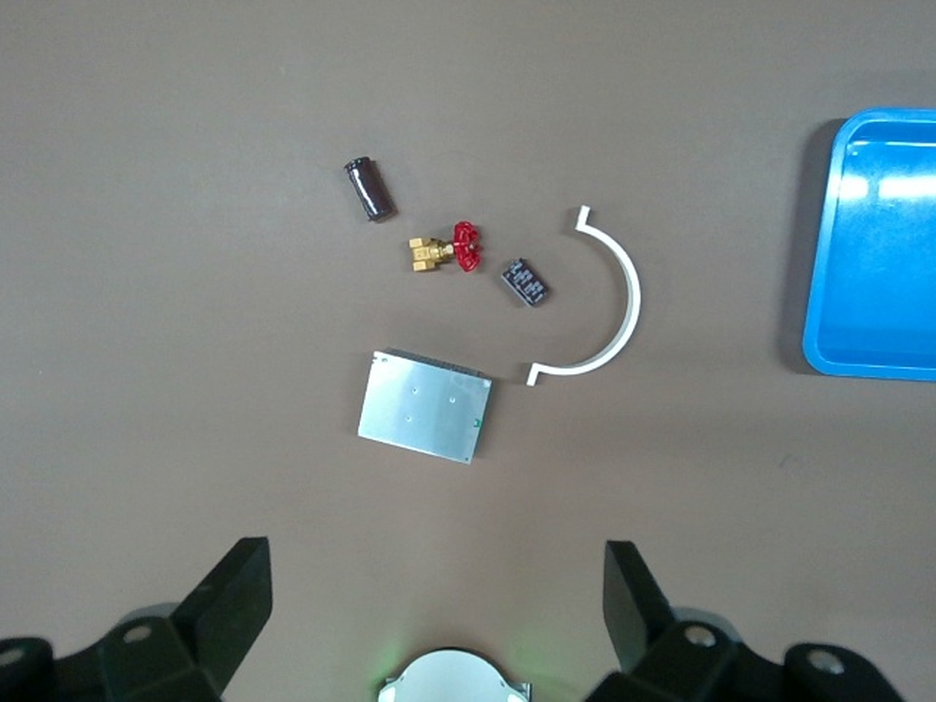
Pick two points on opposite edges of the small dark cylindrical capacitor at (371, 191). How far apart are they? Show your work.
True size ≈ 6.8 cm
Endpoints: (356, 158), (385, 219)
Apparent size = √((385 − 356)² + (219 − 158)²) = 68 px
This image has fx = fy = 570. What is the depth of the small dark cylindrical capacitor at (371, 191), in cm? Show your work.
Depth = focal length × true size / apparent size = 570 × 6.8 / 68 = 57.0 cm
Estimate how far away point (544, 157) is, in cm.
59.6
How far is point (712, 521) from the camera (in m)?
0.66
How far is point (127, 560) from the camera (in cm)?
71.6
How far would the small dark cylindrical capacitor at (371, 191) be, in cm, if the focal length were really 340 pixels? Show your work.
Depth = focal length × true size / apparent size = 340 × 6.8 / 68 = 34.0 cm
